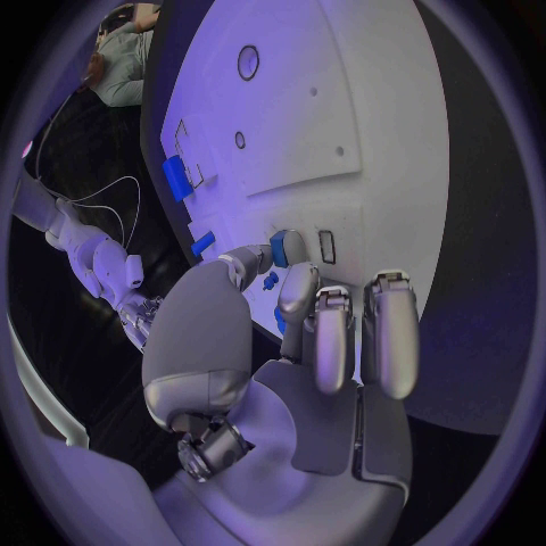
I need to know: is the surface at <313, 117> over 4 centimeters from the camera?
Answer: yes
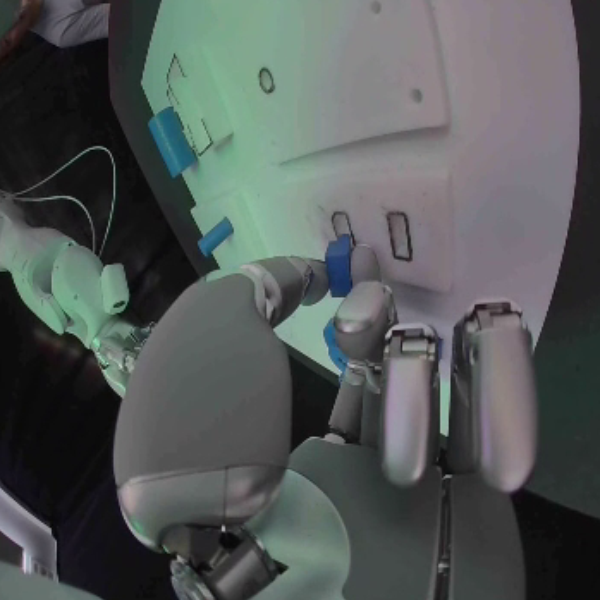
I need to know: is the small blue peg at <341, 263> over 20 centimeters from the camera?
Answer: no
